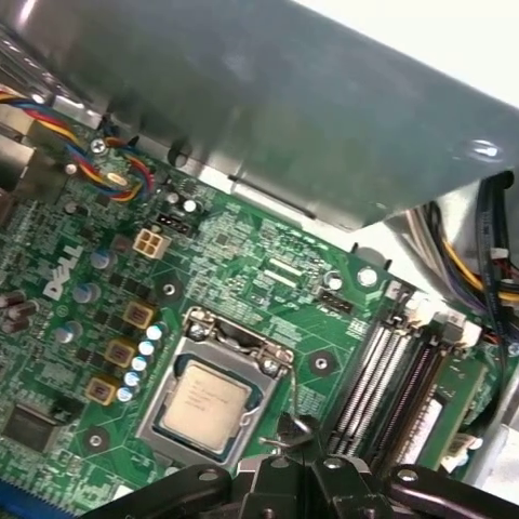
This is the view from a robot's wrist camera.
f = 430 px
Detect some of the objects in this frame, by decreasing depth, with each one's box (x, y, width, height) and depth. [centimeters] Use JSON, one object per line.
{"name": "black plastic part", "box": [317, 289, 37, 26], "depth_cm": 19.2}
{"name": "black plastic part", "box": [157, 213, 38, 24], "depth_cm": 18.2}
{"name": "black plastic part", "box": [81, 465, 151, 54], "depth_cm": 9.4}

